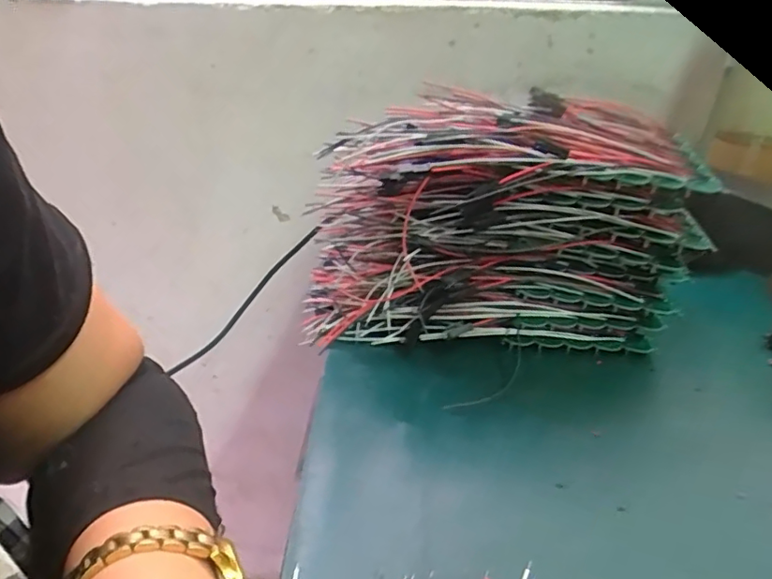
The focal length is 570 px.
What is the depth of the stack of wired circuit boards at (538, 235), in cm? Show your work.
Edges: (317, 235), (714, 246)
Actual span ≈ 25.4 cm
Apparent span = √((714 - 317)² + (246 - 235)²) = 397 px
Depth = focal length · actual span / apparent span = 570 · 25.4 / 397 = 36.5 cm
